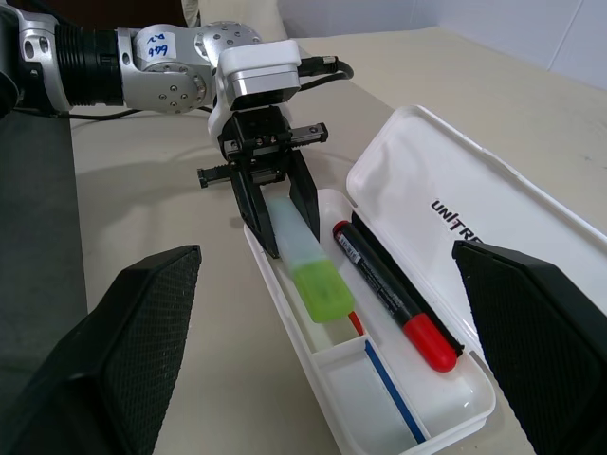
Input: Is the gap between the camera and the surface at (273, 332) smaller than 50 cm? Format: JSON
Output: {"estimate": true}
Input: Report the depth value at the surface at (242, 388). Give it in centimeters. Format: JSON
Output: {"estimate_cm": 21}
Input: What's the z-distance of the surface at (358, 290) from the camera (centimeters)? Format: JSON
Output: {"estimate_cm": 26}
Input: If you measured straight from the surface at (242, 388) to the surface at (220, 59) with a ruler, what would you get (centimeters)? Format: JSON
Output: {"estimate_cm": 19}
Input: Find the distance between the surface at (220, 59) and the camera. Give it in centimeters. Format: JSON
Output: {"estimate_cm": 21}
